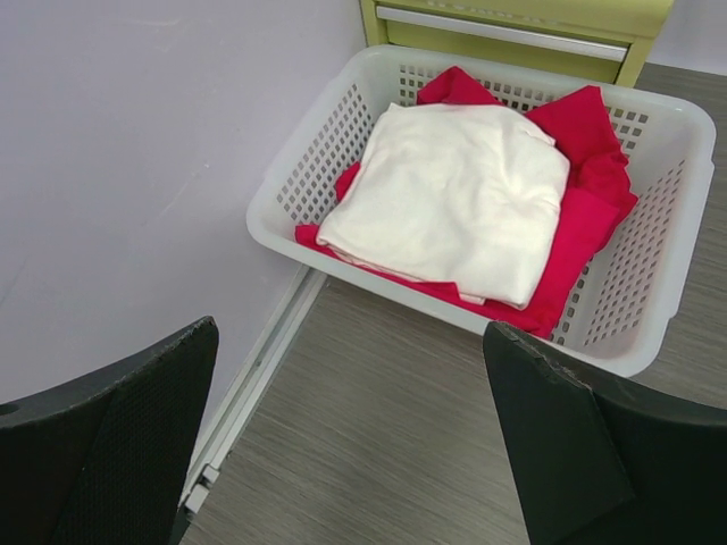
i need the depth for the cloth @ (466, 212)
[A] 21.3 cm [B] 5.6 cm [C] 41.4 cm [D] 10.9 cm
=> C
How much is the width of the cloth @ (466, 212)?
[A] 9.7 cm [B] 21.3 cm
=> B
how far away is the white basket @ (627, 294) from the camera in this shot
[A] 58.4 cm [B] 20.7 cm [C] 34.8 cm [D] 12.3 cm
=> C
